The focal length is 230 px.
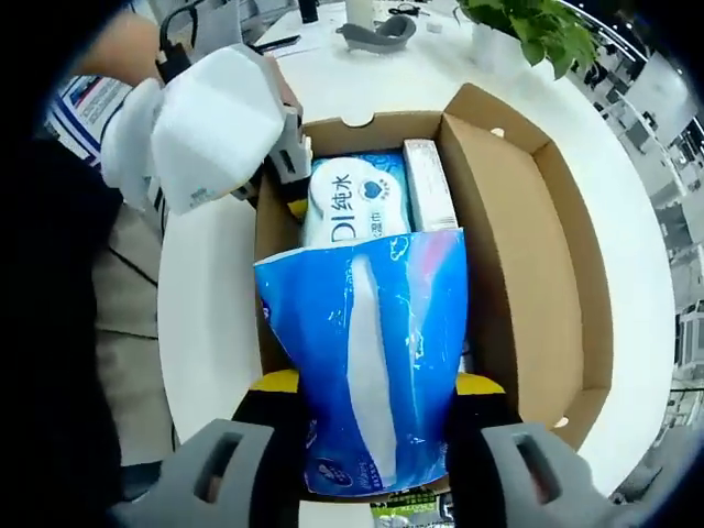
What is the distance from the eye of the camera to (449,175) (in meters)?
0.174

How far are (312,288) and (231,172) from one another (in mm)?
63

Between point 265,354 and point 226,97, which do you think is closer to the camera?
point 226,97

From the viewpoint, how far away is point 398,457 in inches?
2.74

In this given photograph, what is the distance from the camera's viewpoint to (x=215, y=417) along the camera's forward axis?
0.593ft

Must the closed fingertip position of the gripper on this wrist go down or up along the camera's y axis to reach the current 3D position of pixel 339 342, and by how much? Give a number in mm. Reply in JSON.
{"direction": "up", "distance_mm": 30}

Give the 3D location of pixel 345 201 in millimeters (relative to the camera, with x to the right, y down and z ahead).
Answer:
(-19, -51, 171)

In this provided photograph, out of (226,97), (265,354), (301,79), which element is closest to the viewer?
(226,97)

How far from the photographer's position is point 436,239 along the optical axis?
8.2 cm

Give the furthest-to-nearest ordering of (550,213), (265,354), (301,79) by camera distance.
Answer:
(301,79), (550,213), (265,354)

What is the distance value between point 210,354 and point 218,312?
0.163 feet

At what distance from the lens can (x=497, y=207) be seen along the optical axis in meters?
0.145

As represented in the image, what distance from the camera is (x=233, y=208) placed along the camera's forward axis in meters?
0.241

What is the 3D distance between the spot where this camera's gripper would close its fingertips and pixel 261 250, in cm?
11.0

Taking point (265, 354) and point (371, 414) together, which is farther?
point (265, 354)

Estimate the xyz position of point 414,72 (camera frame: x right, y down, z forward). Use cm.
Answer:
(8.2, -37.7, 31.9)

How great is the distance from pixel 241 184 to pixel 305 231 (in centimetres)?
9.0

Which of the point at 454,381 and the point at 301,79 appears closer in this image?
the point at 454,381

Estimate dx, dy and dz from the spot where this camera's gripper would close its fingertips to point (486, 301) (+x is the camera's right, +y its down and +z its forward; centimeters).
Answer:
(6.9, -3.2, 1.9)

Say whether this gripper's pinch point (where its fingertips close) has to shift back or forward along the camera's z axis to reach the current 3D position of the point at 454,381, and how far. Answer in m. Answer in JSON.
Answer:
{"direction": "back", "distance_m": 0.047}

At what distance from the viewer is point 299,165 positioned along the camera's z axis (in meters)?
0.158

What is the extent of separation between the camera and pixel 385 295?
0.077 m

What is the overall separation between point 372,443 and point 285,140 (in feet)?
0.580

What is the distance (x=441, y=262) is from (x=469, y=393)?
0.183ft

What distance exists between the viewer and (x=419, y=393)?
0.074m

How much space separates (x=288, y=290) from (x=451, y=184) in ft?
0.499

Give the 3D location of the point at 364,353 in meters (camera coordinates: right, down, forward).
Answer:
(-0.002, 0.029, 0.076)
